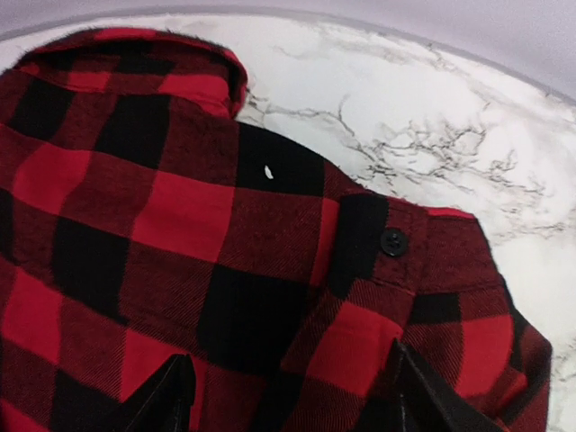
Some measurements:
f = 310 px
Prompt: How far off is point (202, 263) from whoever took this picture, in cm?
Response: 12.2

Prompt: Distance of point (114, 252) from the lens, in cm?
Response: 12.1

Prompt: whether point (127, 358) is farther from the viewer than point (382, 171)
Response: no

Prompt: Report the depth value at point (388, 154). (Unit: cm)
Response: 15.3

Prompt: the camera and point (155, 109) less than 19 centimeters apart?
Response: yes

